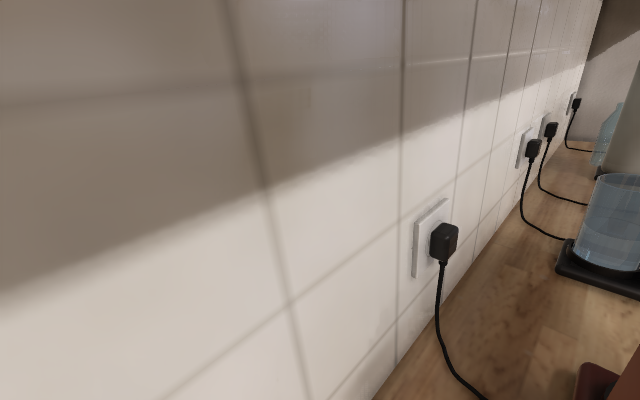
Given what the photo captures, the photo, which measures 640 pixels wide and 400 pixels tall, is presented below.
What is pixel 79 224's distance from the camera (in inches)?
3.97

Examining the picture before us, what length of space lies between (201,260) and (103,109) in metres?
0.079

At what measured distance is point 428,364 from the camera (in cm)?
38.5

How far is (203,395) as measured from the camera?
16.0cm

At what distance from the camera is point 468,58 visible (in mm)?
307

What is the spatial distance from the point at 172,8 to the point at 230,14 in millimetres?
25

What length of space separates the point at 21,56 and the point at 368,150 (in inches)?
7.43

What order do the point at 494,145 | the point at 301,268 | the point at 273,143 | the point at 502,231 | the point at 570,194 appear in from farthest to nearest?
the point at 570,194 > the point at 502,231 > the point at 494,145 > the point at 301,268 > the point at 273,143

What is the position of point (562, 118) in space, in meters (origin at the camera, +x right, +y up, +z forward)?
(0.969, 0.326, 1.050)

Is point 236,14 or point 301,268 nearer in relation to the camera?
point 236,14

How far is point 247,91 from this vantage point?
134 mm

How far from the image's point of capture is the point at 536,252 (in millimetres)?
577

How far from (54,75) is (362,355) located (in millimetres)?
335

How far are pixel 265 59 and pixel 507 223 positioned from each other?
0.770 meters

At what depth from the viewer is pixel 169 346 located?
138mm

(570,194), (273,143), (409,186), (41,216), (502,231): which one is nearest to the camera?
(41,216)

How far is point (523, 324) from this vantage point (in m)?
0.427

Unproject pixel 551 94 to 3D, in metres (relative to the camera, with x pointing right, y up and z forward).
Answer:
(0.657, 0.300, 0.746)

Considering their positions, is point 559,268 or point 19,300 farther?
point 559,268

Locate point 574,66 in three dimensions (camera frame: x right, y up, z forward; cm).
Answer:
(90.3, 47.4, 93.3)

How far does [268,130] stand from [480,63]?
32.9 cm

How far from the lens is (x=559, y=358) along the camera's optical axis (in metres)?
0.374

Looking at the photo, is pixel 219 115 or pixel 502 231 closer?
pixel 219 115
